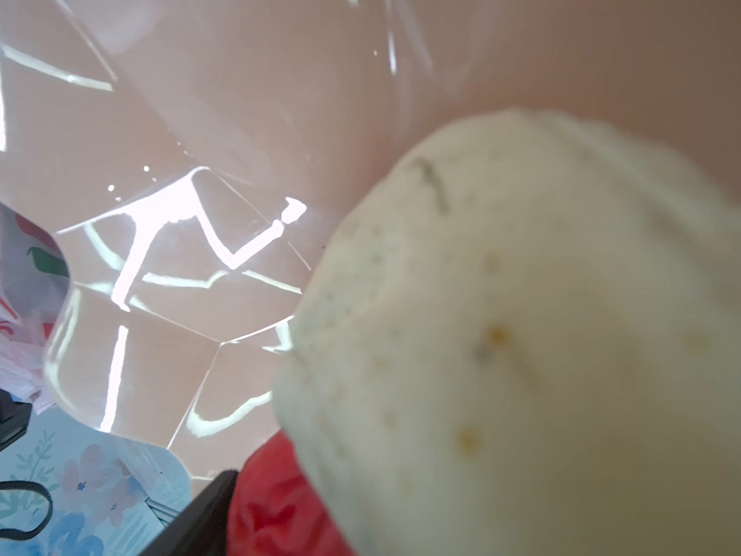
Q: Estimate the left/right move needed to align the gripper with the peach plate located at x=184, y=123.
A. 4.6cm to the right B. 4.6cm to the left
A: B
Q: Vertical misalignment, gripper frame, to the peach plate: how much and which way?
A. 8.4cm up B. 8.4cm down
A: A
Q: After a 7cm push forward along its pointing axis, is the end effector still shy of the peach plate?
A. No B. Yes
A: A
